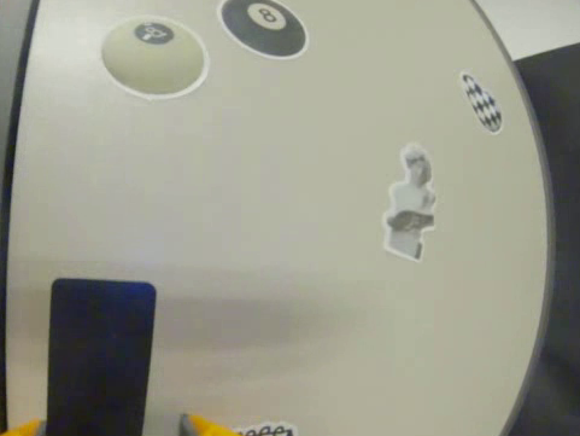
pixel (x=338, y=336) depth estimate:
161 mm
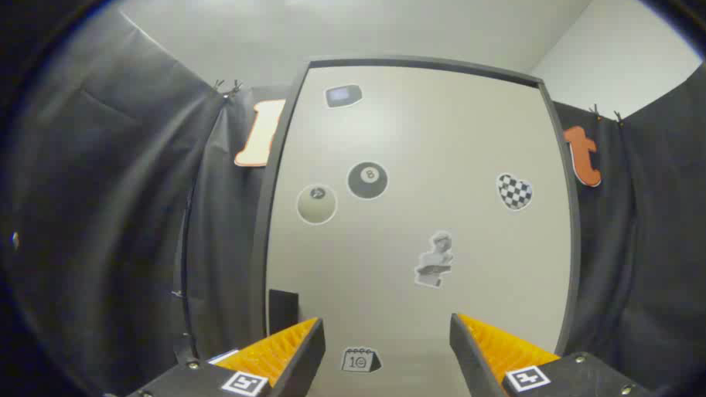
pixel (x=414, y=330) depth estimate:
204 mm
